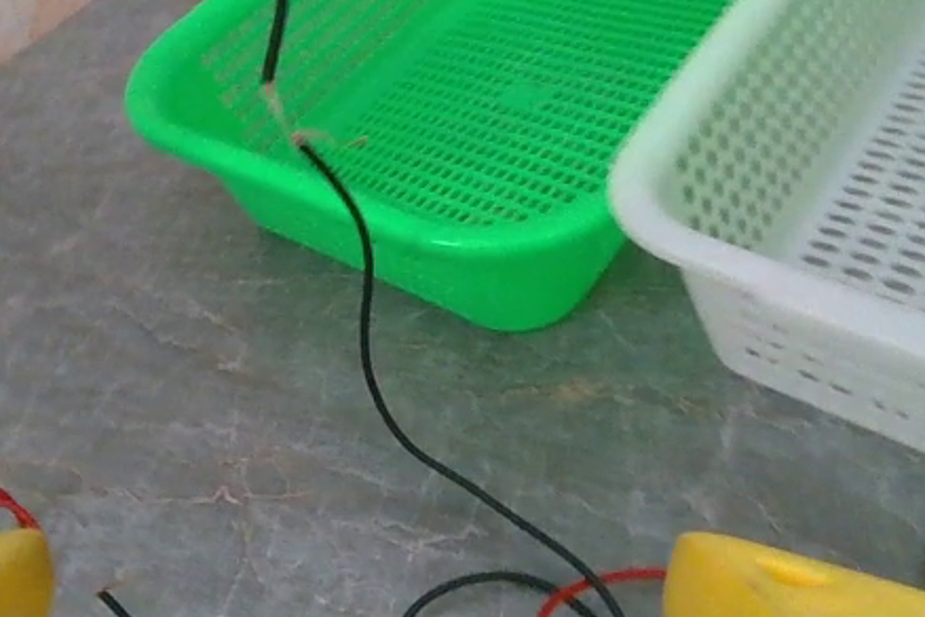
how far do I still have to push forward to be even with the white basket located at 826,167 0.287 m along the approach axis.
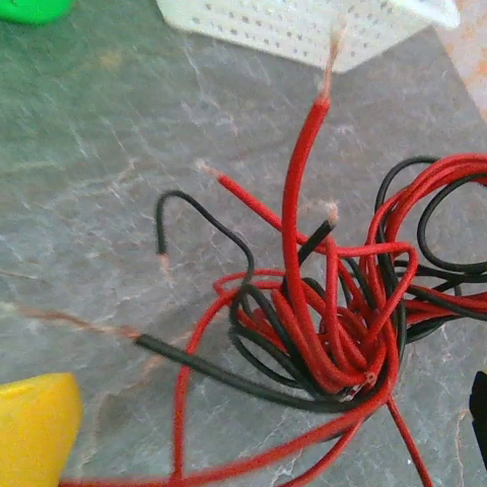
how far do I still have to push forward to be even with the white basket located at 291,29 0.270 m along the approach axis.
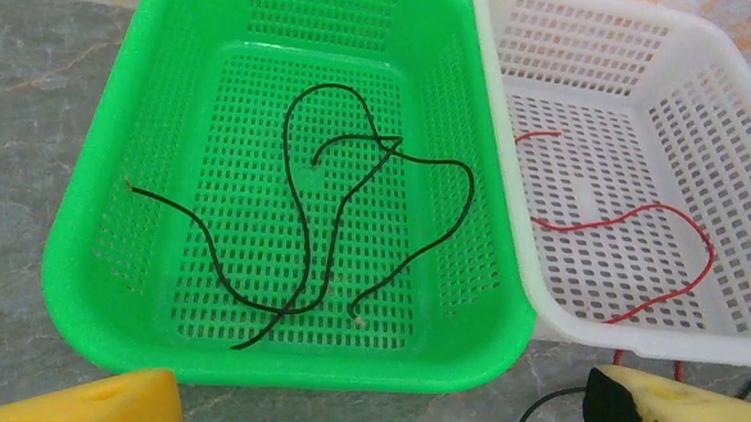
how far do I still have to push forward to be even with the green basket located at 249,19 0.430 m along the approach axis.
